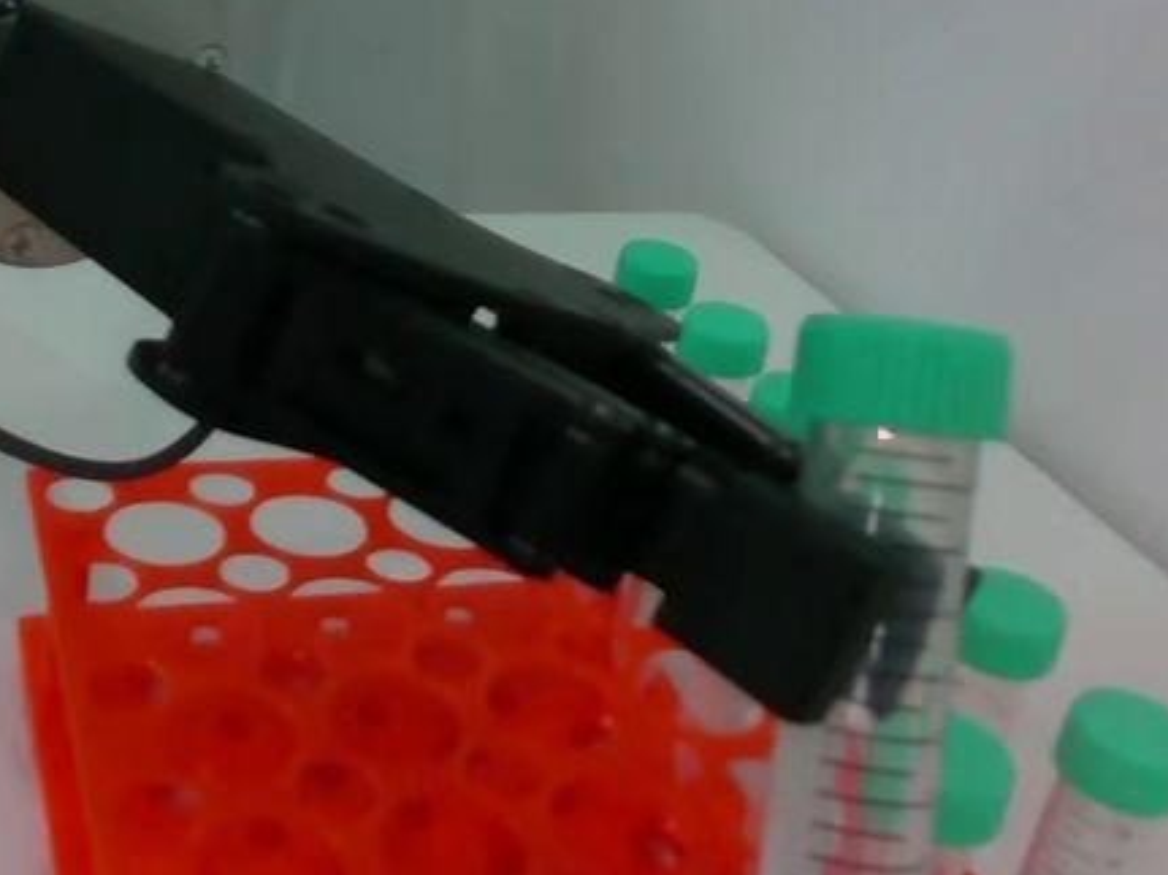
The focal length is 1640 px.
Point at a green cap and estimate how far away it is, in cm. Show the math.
Location: (1125, 751)
Endpoints: (1103, 802), (1153, 703)
Apparent span = √((1153 - 1103)² + (802 - 703)²) = 111 px
True span ≈ 2.0 cm
Distance = focal length × true span / apparent span = 1640 × 2.0 / 111 = 29.5 cm
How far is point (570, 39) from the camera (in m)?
0.93
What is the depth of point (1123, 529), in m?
0.61
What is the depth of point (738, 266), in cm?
76.5
